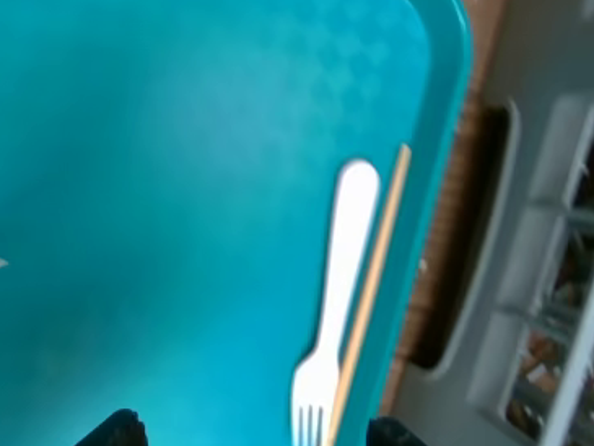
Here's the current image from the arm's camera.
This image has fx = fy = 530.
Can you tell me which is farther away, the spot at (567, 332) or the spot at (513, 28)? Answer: the spot at (513, 28)
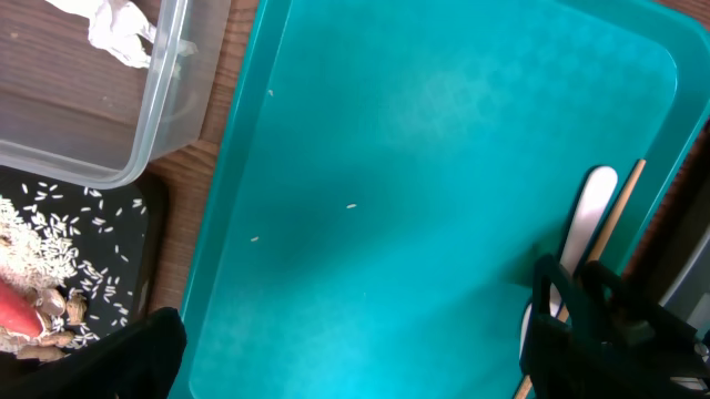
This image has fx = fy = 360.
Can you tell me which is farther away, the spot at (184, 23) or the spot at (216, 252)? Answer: the spot at (216, 252)
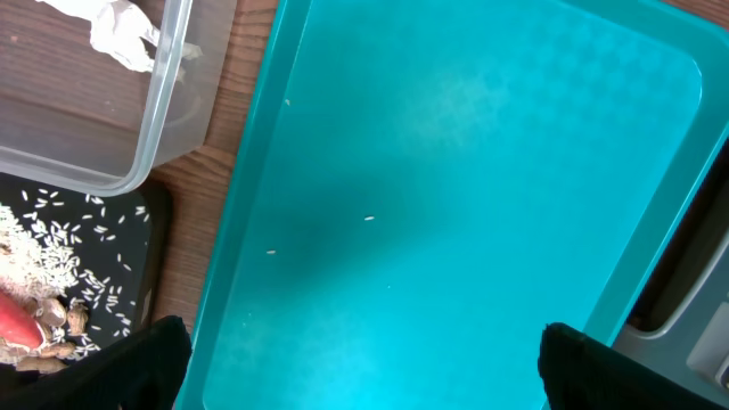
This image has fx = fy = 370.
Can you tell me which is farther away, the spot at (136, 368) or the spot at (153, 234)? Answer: the spot at (153, 234)
